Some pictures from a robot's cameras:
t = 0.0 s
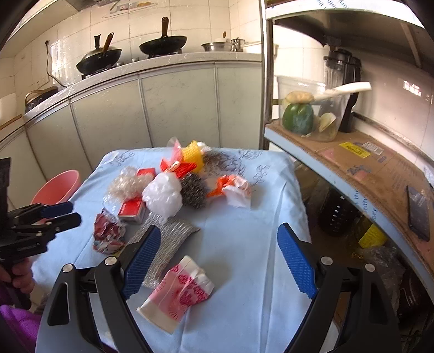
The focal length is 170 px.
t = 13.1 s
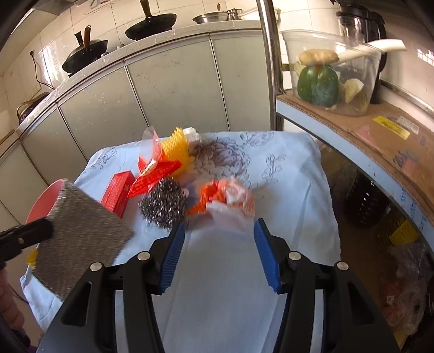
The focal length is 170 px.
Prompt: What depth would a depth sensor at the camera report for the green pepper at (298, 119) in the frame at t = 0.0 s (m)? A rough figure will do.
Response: 0.39

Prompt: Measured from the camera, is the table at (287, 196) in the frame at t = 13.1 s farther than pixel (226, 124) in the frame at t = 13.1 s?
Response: no

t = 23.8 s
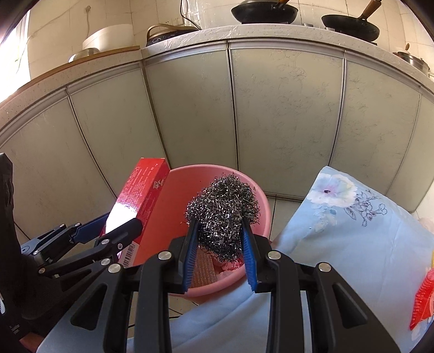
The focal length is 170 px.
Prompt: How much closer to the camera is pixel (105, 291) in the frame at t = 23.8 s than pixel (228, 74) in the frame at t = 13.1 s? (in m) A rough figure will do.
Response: 0.68

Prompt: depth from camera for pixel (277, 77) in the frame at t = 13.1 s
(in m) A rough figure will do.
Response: 0.34

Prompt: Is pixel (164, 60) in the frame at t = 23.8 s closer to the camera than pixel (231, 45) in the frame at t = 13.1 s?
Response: yes

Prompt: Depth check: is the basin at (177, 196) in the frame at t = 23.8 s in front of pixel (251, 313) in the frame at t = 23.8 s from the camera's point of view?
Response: no

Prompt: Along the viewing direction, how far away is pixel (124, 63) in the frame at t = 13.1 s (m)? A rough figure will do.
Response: 0.54

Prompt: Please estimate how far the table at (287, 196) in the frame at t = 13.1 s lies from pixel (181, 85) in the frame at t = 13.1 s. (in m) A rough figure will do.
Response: 0.72

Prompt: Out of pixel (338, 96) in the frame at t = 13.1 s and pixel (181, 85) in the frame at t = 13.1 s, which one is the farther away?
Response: pixel (181, 85) in the frame at t = 13.1 s

